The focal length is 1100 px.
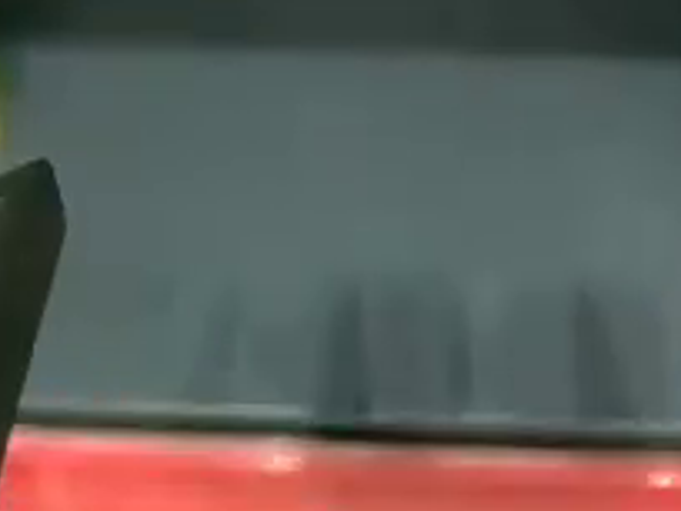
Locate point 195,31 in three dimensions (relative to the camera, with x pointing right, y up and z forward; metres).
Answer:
(-0.051, 0.080, 0.396)

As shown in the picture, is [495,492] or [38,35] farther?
[38,35]

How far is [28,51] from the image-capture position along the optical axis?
395 millimetres

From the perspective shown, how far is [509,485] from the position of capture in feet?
1.064

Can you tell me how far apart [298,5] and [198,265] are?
0.359 ft

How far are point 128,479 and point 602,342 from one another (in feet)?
0.498

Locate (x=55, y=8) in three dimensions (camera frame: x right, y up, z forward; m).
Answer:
(-0.103, 0.089, 0.404)

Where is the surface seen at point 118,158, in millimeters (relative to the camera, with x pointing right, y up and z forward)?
(-74, 32, 373)

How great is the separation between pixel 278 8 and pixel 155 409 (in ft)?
0.506

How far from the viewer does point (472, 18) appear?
1.295ft

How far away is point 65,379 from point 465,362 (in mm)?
122

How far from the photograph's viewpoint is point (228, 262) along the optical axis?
35.4 centimetres

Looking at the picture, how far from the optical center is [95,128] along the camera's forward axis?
37.9 cm

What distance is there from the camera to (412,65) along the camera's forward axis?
15.23 inches

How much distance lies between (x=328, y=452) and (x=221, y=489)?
0.114ft

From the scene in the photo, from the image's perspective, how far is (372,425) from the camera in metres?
0.330

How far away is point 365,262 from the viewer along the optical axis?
0.352 metres

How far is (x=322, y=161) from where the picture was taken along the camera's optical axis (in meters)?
0.370

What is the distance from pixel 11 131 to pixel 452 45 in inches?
6.11
